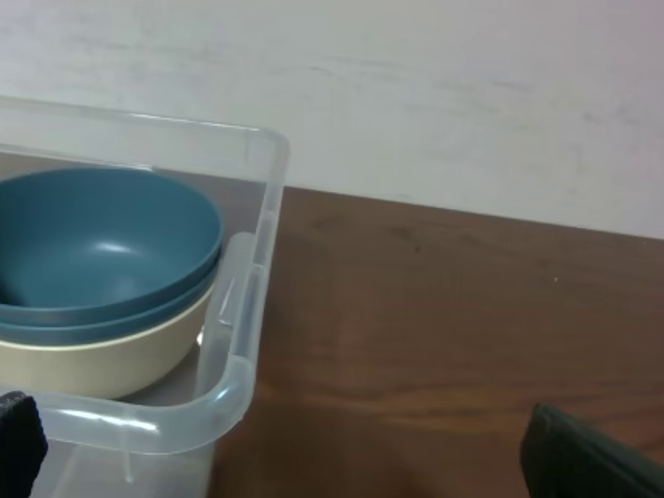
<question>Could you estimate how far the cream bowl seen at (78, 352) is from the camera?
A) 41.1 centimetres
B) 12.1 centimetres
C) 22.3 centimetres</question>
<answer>C</answer>
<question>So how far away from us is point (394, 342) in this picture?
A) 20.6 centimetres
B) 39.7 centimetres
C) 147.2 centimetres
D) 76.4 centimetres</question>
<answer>B</answer>
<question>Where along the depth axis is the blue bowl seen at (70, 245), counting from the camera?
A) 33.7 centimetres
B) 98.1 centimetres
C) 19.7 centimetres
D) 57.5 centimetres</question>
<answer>A</answer>
